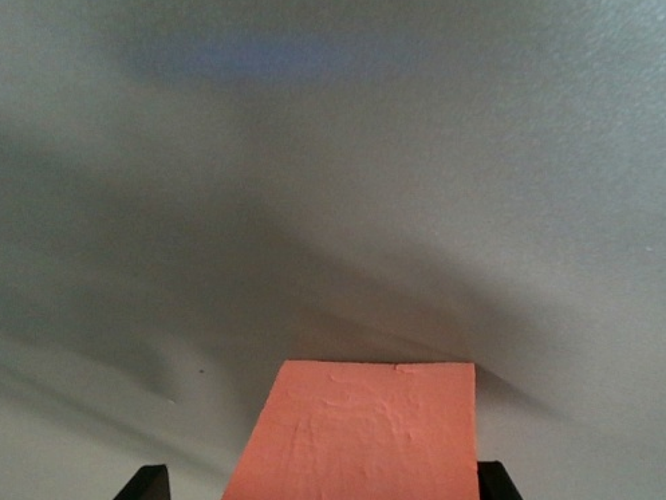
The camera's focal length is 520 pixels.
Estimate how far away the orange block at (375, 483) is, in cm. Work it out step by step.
Actual size ≈ 6.3 cm
Endpoints: (229, 483), (476, 483)
Size in pixels = 476 - 229 = 247 px
Distance from the camera = focal length * actual size / size in pixels = 520 * 6.3 / 247 = 13.3 cm
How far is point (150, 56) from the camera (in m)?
0.134
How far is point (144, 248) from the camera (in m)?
0.165
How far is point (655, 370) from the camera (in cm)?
15.8
